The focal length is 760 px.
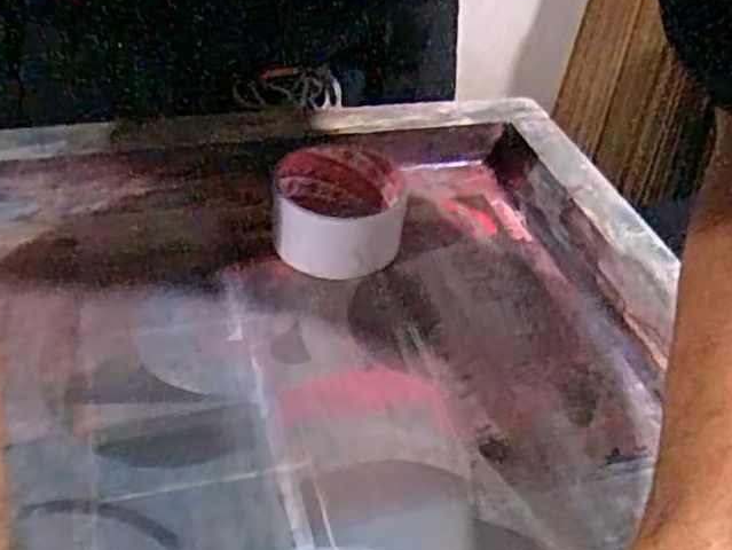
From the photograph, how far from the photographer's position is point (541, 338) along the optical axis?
43.4 cm

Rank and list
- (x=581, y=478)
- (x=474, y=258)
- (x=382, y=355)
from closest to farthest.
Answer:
(x=581, y=478), (x=382, y=355), (x=474, y=258)

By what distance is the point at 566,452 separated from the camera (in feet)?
1.24

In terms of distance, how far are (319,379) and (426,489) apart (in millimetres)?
80

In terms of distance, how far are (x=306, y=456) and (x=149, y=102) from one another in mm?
313

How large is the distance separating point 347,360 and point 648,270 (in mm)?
181

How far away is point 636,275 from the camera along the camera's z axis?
44.0 centimetres

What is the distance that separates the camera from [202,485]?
346 mm

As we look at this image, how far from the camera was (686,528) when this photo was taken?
24.7 centimetres

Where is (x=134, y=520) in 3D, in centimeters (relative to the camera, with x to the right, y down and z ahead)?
(-10.1, 10.7, 33.1)

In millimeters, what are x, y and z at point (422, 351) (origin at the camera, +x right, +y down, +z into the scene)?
(31, 42, 416)

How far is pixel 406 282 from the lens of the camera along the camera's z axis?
1.513 feet

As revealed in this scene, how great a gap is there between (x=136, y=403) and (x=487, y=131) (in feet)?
1.03

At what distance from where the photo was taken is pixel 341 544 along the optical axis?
13.05 inches

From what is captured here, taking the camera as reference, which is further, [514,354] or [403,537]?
[514,354]

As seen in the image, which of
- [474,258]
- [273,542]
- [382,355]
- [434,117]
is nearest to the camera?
[273,542]

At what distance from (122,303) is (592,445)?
0.26m

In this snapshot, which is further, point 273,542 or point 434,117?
point 434,117

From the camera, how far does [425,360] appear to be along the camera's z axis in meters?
0.41

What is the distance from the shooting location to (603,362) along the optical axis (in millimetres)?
426

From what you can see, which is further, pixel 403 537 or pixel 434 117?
pixel 434 117

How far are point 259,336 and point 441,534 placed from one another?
0.479ft

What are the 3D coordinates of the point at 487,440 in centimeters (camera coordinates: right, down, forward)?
(6.1, 8.3, 38.0)
